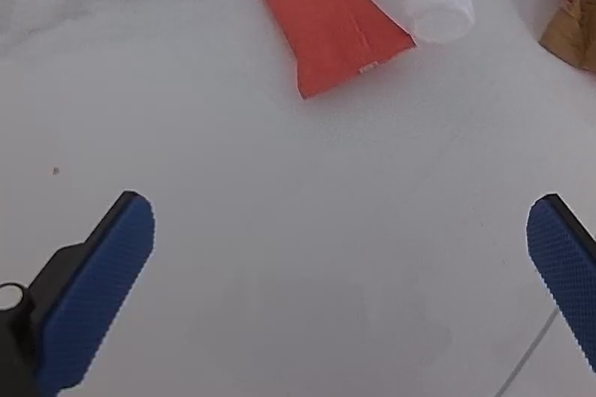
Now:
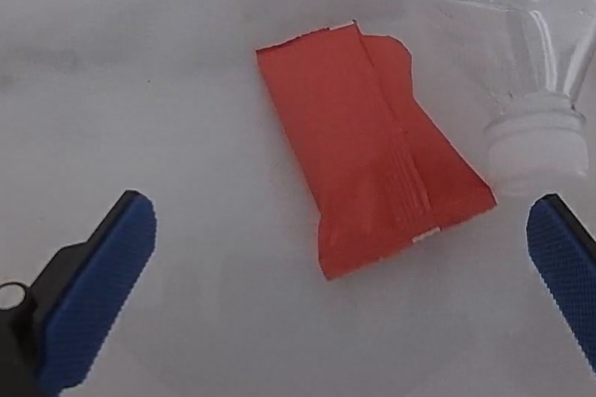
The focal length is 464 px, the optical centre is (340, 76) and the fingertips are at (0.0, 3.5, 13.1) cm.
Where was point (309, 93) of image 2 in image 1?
out of view
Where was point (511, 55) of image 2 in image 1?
out of view
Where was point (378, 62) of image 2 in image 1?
out of view
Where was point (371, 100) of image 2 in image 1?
out of view
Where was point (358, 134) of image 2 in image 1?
[321, 9]
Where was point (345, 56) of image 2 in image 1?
out of view
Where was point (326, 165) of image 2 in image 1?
[302, 34]
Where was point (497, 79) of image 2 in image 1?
out of view
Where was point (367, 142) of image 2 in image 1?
[326, 13]
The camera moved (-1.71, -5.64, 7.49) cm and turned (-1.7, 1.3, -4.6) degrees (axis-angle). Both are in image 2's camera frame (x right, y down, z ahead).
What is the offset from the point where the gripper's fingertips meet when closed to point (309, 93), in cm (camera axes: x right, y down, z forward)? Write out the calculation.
Match in image 1: out of view, so can't triangulate
Depth by eye ≈ 15.1 cm
Right of the camera = (x − centre x) × depth ÷ focal length = (309 − 340) × 15.1 ÷ 464 = -1.0 cm
Down from the camera = (y − centre y) × depth ÷ focal length = (93 − 76) × 15.1 ÷ 464 = 0.6 cm
From the fingertips = (right, down, depth) − fingertips = (-1.0, 0.6, 15.1) − (0.0, 3.5, 13.1) = (-1.0, -2.9, 2.0) cm
If I closed now, would that point be between the fingertips? no
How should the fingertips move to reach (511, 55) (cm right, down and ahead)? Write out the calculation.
Match in image 1: out of view, so can't triangulate
Depth by eye ≈ 13.6 cm
Right of the camera ≈ 5.3 cm
Down from the camera ≈ -0.6 cm
From the fingertips = (right, down, depth) − fingertips = (5.3, -0.6, 13.6) − (0.0, 3.5, 13.1) = (5.3, -4.1, 0.5) cm
If I closed now, would that point be between the fingertips? no
